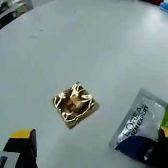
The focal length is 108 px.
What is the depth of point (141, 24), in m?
0.339
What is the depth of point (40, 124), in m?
0.160
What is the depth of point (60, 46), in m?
0.270
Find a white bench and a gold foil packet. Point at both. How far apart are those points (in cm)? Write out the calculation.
White bench: pixel (73, 35), depth ≈ 29.6 cm
Gold foil packet: pixel (75, 104), depth ≈ 17.8 cm
Gap across the image ≈ 18.2 cm
Depth gap = 29.6 - 17.8 = 11.8 cm
Total distance = sqrt(gap across the image^2 + depth gap^2) = sqrt(18.2^2 + 11.8^2) = 21.7 cm
